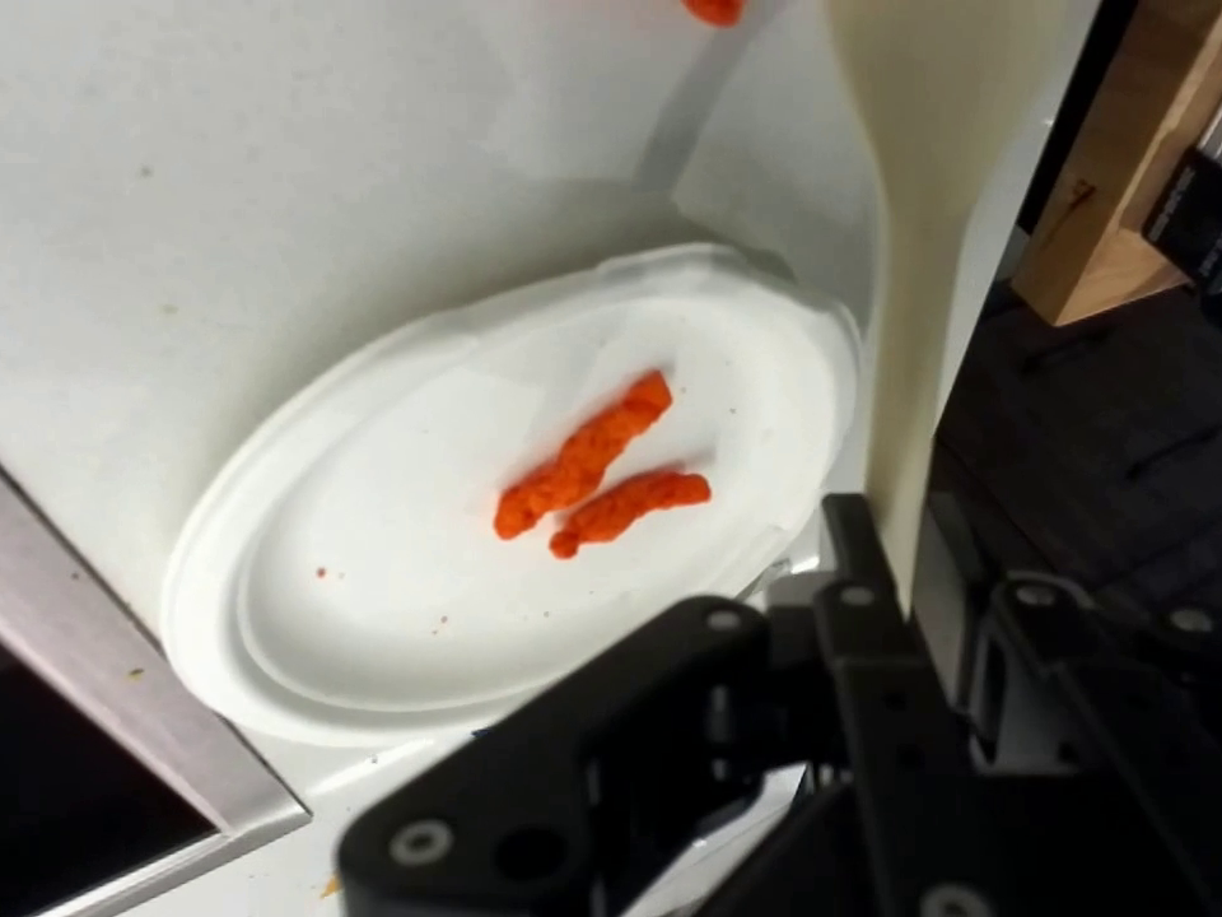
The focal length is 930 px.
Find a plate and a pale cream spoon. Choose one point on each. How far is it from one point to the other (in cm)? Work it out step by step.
Plate: at (368, 562), depth ≈ 19.0 cm
Pale cream spoon: at (915, 256), depth ≈ 14.9 cm
Gap across the image ≈ 11.6 cm
Depth gap = 19.0 - 14.9 = 4.1 cm
Distance = √(gap across the image² + depth gap²) = √(11.6² + 4.1²) = 12.3 cm
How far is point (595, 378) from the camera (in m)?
0.182
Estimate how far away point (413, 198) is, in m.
0.135
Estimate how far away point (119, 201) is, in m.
0.115
